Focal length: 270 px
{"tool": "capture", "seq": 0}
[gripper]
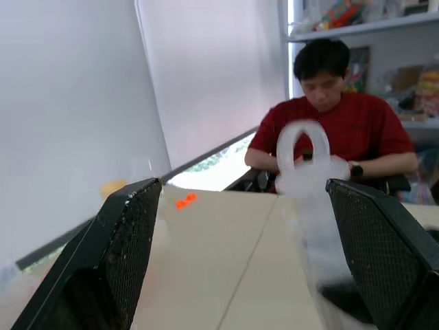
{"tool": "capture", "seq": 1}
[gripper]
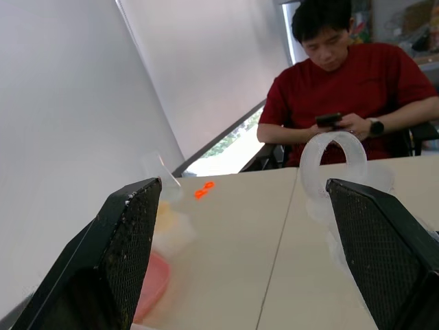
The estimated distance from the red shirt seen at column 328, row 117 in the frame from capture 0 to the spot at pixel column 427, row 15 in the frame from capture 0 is 63.1 centimetres.
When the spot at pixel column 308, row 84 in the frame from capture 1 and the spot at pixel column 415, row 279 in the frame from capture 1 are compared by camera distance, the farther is the spot at pixel column 308, row 84 in the frame from capture 1.
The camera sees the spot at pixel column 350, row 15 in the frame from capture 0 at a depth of 129.5 centimetres.
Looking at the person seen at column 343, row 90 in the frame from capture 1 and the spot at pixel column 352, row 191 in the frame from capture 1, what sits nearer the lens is the spot at pixel column 352, row 191 in the frame from capture 1.
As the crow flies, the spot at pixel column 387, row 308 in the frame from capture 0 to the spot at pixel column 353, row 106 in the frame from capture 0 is 106.9 centimetres.
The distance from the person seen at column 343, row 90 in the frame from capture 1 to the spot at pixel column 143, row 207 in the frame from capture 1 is 102.2 centimetres.
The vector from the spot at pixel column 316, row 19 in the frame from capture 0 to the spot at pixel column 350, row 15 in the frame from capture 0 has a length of 15.8 centimetres.
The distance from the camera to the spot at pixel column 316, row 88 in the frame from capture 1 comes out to 98.8 centimetres.
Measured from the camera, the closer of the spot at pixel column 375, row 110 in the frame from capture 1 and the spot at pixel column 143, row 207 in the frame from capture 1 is the spot at pixel column 143, row 207 in the frame from capture 1.
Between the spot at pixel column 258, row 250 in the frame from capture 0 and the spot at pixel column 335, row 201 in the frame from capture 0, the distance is 40.3 centimetres.
